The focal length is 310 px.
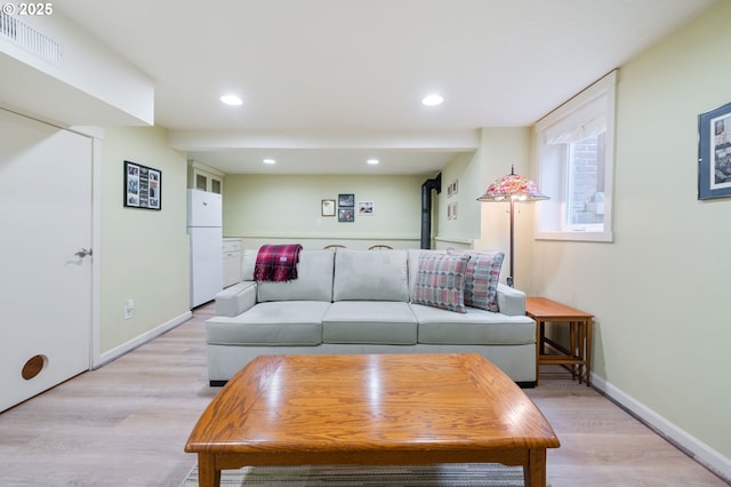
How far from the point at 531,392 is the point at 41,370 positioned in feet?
10.6

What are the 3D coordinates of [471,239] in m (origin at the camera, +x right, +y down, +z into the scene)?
(1.16, -0.04, 3.36)

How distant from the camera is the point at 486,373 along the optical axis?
1.41 metres

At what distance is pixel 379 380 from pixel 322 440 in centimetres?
44

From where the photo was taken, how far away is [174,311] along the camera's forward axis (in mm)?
3418

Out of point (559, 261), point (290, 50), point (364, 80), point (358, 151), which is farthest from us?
point (358, 151)

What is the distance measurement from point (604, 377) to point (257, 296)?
266 centimetres

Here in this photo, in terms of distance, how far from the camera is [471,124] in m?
3.02

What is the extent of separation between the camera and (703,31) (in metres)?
1.51

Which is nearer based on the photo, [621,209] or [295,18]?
[295,18]

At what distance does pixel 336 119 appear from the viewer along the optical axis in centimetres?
293

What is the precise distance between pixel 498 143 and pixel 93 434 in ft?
12.3

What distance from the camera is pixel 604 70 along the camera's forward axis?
2.04 m

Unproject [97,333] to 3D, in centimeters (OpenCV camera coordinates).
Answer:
(-209, 70, 239)

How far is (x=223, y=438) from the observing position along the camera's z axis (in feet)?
3.11

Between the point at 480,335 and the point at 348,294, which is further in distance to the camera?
the point at 348,294

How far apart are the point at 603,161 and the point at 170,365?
3.74 meters

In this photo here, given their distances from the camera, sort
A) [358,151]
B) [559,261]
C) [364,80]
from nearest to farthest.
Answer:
1. [364,80]
2. [559,261]
3. [358,151]

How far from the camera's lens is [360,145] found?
3.24 m

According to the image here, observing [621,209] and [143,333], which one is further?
[143,333]

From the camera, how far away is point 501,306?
2268 mm

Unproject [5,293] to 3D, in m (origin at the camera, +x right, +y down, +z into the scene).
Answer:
(-2.12, 0.29, 1.81)

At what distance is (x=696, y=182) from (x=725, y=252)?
1.21 ft
